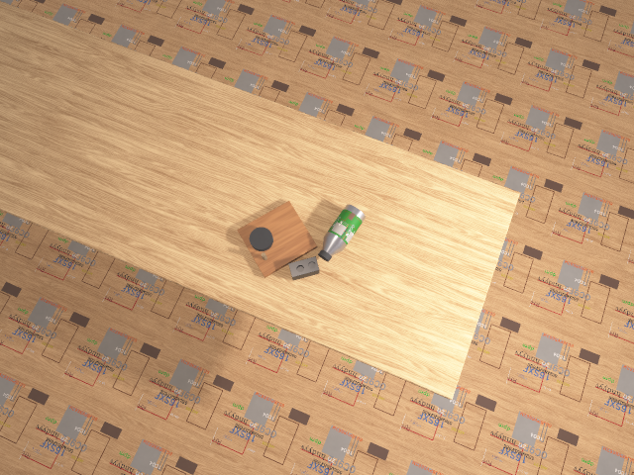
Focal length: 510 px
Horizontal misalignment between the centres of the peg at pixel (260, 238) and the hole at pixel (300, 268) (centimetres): 12 cm
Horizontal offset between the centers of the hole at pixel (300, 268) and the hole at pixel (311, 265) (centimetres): 3 cm
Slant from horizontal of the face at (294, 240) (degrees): 0 degrees
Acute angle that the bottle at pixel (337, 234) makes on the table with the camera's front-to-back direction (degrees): 36 degrees
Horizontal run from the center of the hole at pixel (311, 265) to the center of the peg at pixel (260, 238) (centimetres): 14 cm
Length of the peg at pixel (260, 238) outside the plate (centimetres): 2 cm
